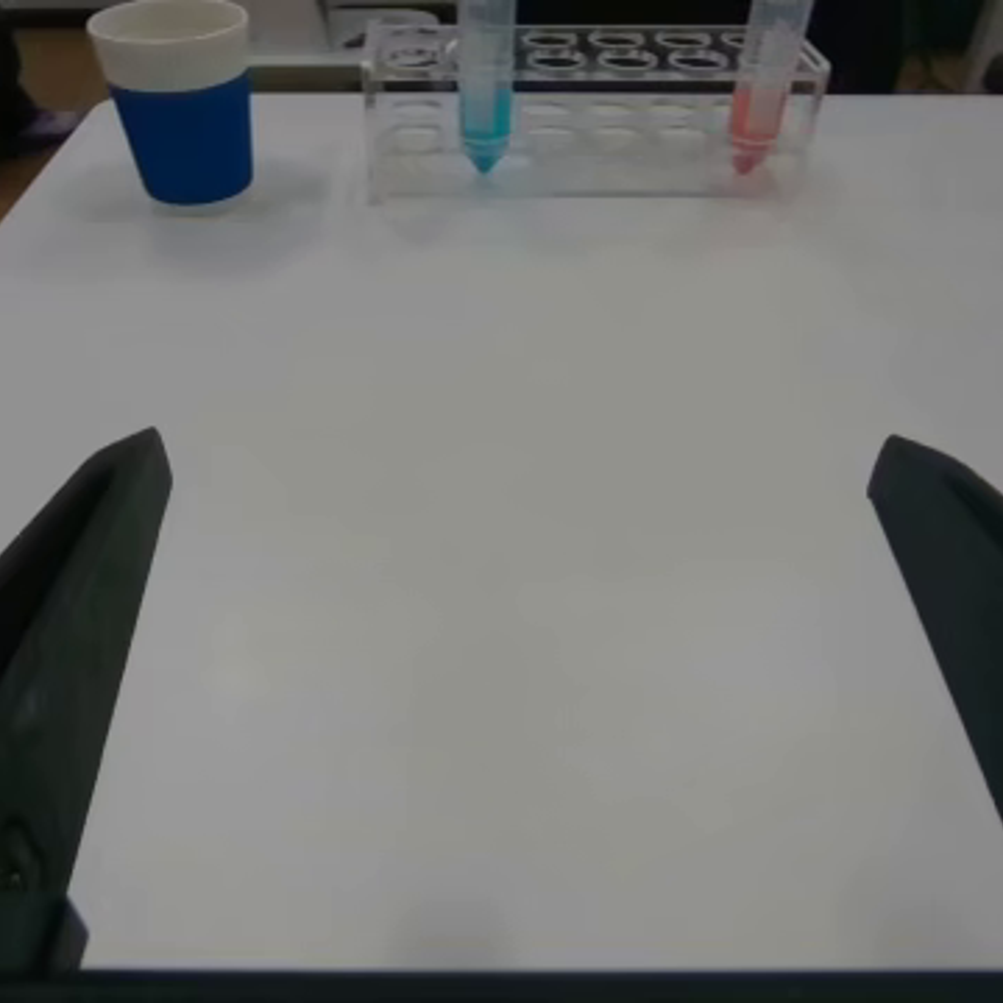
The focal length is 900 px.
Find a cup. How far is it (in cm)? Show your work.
Position in the image: (171, 43)
Opposite edges: (118, 108), (249, 102)
Size in pixels = sqrt((249 - 118)^2 + (108 - 102)^2) = 131 px
True size: about 6.4 cm
Distance from the camera = focal length * true size / size in pixels = 900 * 6.4 / 131 = 44.0 cm
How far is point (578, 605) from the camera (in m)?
0.285
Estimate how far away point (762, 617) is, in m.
0.281
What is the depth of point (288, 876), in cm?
22.1
